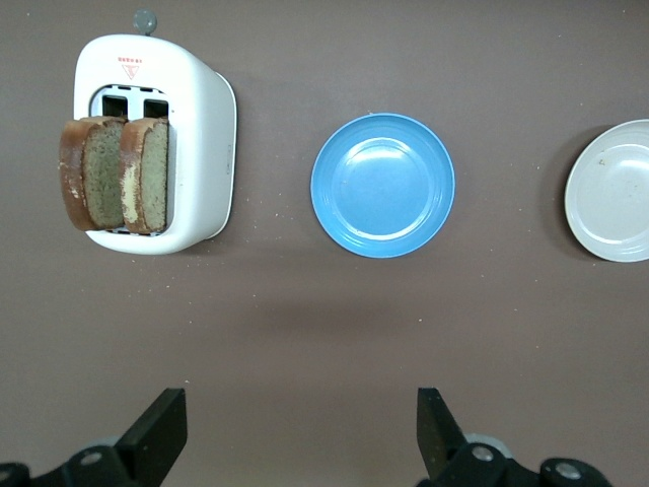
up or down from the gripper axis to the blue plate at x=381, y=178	Up
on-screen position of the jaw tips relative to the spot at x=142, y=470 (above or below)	Above
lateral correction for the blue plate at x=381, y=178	Right
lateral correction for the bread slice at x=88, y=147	Left
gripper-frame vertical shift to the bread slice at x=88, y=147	Up 13.3 centimetres
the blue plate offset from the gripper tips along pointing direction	40.4 centimetres
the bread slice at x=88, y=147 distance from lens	33.6 centimetres
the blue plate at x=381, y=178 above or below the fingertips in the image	Above
